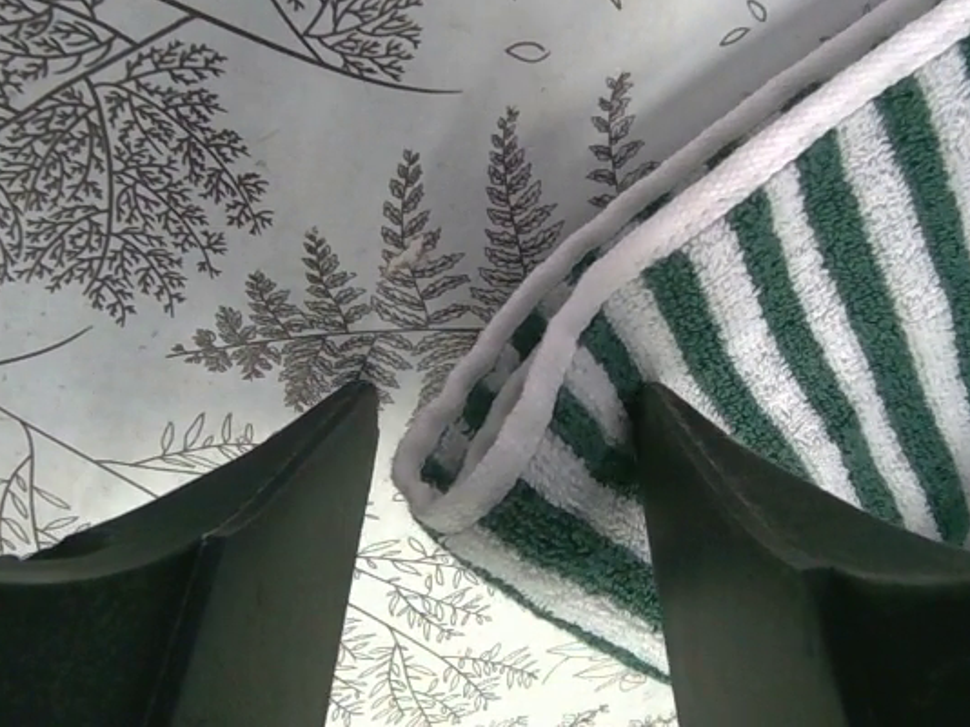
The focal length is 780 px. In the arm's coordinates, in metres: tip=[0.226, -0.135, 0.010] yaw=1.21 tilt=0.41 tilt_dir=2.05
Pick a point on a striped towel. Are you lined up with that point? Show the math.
Striped towel: pixel (949, 295)
Going straight down, the gripper lands at: (504, 400)
Offset right in the picture ≈ 0.090 m
Offset up in the picture ≈ 0.015 m
Picture right, in the arm's axes = (cos(yaw), sin(yaw)) = (cos(1.21), sin(1.21)) = (0.353, 0.936)
Picture up, in the arm's axes = (-sin(yaw), cos(yaw)) = (-0.936, 0.353)
Move = offset right × picture right + offset up × picture up = 0.090 × (0.353, 0.936) + 0.015 × (-0.936, 0.353) = (0.018, 0.090) m
New position = tip + move = (0.226, -0.135) + (0.018, 0.090) = (0.244, -0.045) m
Length of the move = √(0.018² + 0.090²) = 0.092 m
Lined up (within 0.02 m)? 0.092 ≥ 0.02, so no
